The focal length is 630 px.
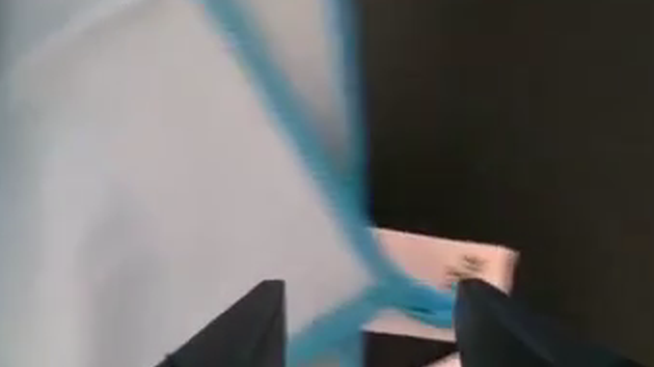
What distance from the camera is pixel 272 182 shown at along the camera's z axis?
15.3 centimetres

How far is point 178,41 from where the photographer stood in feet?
0.51

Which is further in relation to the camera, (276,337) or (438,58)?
(438,58)

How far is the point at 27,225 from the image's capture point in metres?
0.15

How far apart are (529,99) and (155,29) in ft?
0.31

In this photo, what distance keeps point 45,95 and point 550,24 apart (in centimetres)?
12.6

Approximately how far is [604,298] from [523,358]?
0.09m

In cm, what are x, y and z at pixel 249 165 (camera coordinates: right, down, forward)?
(-1.9, -0.4, 15.3)

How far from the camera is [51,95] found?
0.15 m

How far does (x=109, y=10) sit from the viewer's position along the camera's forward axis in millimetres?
154

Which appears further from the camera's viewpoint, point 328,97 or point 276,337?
point 328,97

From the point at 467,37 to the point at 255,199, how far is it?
0.07 metres

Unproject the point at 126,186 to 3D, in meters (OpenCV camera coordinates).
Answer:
(-0.050, 0.001, 0.153)

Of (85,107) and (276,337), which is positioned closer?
(276,337)

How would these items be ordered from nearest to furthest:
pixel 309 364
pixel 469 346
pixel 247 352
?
1. pixel 247 352
2. pixel 469 346
3. pixel 309 364

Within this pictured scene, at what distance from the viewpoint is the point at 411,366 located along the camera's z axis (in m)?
0.15

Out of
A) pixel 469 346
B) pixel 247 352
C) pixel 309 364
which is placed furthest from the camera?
pixel 309 364

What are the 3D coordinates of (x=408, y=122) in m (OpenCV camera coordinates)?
(0.020, -0.015, 0.154)

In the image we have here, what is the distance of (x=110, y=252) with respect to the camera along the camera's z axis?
0.15 m

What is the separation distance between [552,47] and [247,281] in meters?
0.09

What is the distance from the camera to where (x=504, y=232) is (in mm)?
154

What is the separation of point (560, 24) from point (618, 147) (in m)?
0.03

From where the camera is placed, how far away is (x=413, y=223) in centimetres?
15.4
